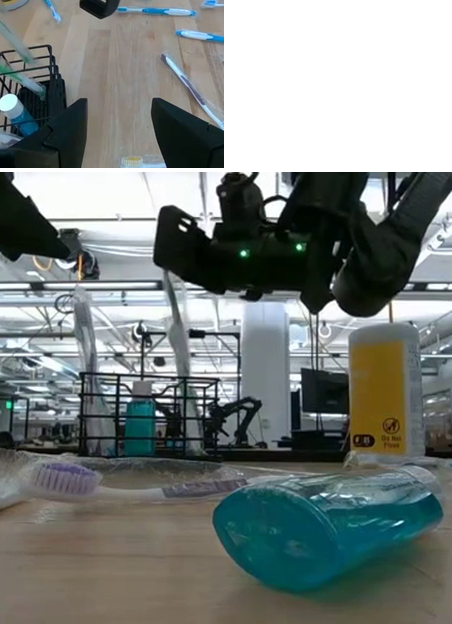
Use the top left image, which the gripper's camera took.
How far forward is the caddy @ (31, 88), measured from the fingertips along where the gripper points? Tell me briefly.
19.2 centimetres from the fingertips.

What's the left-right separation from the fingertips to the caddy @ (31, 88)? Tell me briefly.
I'd say 11.6 centimetres left.

